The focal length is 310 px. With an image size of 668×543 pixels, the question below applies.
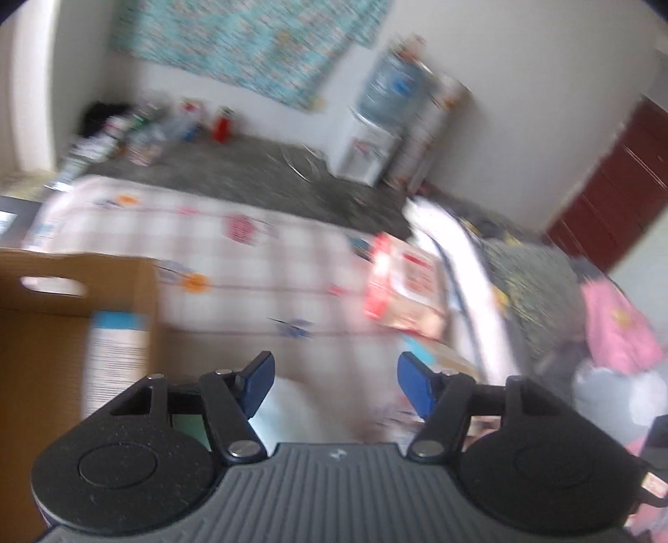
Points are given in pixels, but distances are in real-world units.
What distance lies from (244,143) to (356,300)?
1.507 meters

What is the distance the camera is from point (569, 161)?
6.469ft

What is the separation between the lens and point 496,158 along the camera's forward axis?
1.940m

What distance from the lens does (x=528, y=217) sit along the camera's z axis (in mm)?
2454

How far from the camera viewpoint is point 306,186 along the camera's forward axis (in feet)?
5.075

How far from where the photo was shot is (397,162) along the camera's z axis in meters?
1.772

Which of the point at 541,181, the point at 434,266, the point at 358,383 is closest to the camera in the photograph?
the point at 358,383

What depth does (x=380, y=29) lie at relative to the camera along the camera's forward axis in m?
1.234

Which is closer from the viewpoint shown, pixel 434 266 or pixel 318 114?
pixel 434 266

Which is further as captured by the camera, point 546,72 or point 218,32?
point 546,72

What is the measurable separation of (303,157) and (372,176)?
417 mm

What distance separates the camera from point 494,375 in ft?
1.396

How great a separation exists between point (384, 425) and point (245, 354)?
191 millimetres

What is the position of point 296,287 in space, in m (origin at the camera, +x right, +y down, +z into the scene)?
(-0.059, 0.001, 0.447)

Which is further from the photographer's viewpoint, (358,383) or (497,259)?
(497,259)

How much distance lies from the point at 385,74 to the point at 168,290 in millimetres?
1498

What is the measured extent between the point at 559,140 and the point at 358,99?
166.5 centimetres

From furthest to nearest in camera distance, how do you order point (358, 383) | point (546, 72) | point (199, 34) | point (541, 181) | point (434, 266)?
point (541, 181) → point (546, 72) → point (199, 34) → point (434, 266) → point (358, 383)

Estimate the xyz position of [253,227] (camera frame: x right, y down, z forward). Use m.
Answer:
(-0.134, -0.096, 0.486)

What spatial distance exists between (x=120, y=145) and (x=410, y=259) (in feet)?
4.872

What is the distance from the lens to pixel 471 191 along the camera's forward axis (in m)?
2.158

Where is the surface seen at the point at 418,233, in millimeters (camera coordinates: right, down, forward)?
(172, -114, 644)

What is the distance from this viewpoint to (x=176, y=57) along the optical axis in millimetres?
1144
